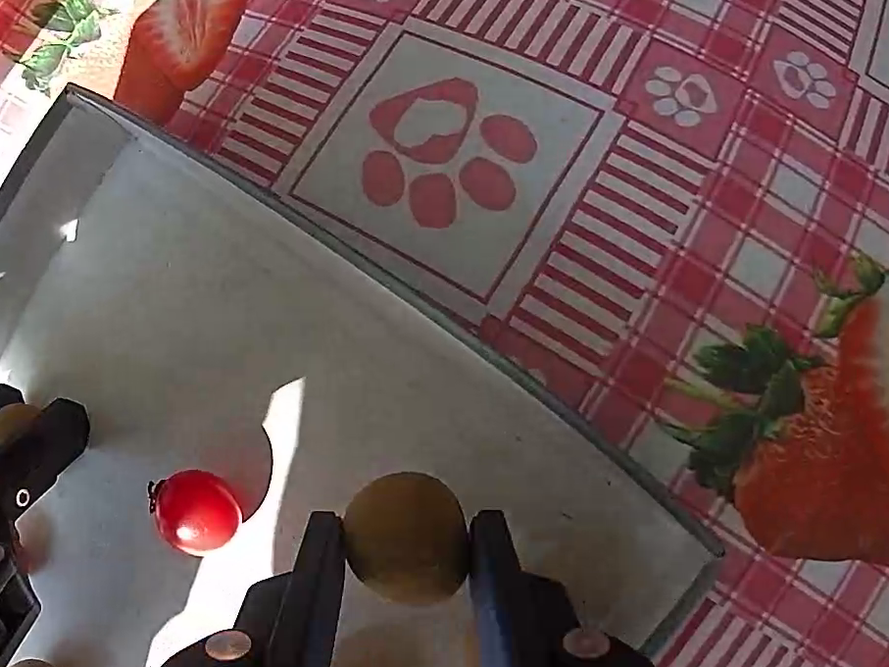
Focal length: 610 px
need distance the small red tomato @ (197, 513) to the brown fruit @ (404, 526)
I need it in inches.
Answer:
about 2.3 inches
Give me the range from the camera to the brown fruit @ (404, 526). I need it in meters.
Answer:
about 0.107 meters
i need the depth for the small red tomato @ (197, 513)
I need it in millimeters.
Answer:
about 138 millimeters
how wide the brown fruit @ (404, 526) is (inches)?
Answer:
about 0.9 inches
